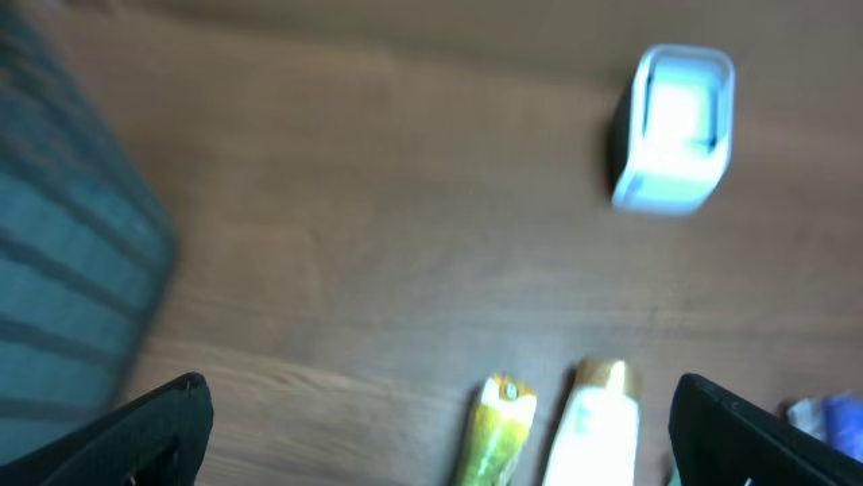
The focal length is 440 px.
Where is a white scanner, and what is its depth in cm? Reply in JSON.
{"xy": [674, 128], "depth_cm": 40.6}
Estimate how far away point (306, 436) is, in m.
0.34
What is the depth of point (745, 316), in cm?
40.6
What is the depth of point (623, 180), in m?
0.42
